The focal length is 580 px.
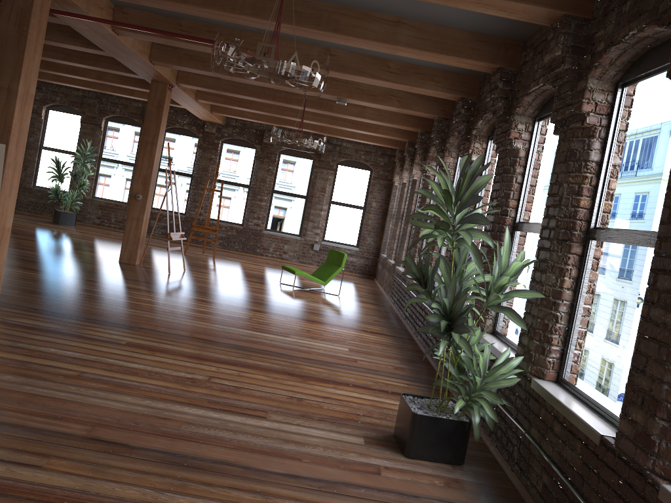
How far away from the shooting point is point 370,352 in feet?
22.0

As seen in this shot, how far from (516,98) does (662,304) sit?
3.39 meters

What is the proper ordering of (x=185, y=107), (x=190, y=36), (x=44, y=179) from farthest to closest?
1. (x=44, y=179)
2. (x=185, y=107)
3. (x=190, y=36)

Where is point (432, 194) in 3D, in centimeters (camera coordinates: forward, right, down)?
(390, 65, -20)

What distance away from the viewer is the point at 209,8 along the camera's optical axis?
5286 millimetres

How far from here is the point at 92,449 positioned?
3187 millimetres

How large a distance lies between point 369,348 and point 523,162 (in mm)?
2900

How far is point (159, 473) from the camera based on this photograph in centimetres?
307

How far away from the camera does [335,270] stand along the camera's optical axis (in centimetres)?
1052

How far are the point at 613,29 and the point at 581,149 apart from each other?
0.77m

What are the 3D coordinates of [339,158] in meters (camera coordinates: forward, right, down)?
(14.53, 0.11, -1.67)

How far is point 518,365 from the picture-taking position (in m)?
4.13

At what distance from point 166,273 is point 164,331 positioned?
377 cm

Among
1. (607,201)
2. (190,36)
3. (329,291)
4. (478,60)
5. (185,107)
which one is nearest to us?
(607,201)

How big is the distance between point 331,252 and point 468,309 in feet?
23.7

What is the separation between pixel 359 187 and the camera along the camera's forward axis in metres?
14.8

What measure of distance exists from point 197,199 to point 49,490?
39.8 ft

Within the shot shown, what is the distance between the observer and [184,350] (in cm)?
537

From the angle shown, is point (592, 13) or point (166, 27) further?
point (166, 27)

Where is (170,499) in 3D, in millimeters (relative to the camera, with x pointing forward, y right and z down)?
(2839, -809, 1344)

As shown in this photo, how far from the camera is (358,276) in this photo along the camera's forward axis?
14492mm

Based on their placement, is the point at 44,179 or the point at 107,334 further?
the point at 44,179
